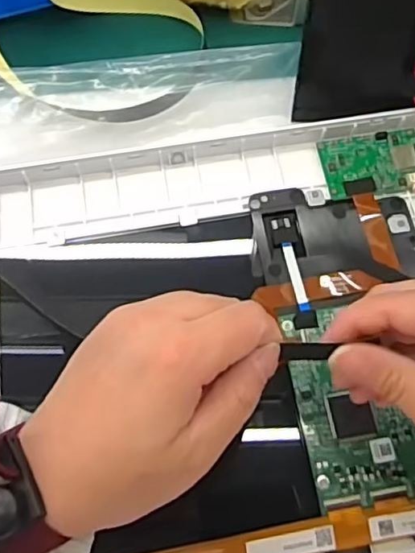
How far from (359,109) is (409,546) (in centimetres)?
23.4

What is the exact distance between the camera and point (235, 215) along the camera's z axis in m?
0.342

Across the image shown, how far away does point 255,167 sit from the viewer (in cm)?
35.5

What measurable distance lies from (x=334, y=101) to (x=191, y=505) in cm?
41.8

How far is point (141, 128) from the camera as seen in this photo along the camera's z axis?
0.360 meters

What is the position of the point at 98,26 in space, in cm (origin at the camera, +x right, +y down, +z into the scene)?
(-7.6, -17.5, 40.5)

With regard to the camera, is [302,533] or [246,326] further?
[302,533]

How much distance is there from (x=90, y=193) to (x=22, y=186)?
40mm

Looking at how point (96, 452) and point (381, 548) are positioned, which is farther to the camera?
point (381, 548)

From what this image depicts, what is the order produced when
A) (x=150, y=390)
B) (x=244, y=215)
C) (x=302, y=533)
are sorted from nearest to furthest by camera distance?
(x=150, y=390)
(x=302, y=533)
(x=244, y=215)

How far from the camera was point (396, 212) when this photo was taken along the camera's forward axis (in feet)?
1.117

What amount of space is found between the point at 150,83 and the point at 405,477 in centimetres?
25.8

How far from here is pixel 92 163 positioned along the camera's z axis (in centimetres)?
34.7

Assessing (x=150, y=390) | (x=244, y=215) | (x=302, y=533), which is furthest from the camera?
(x=244, y=215)

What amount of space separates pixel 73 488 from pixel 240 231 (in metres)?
0.176

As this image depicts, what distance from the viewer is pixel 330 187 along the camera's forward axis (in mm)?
346

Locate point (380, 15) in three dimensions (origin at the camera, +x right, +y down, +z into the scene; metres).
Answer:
(0.092, -0.140, 0.307)

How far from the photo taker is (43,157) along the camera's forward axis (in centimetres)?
35.1

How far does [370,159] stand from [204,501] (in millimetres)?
390

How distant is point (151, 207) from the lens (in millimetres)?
346

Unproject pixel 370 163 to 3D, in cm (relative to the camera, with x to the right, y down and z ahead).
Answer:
(9.8, -6.9, 35.1)

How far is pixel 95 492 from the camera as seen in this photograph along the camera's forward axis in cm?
20.9

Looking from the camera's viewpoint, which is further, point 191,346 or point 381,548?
point 381,548
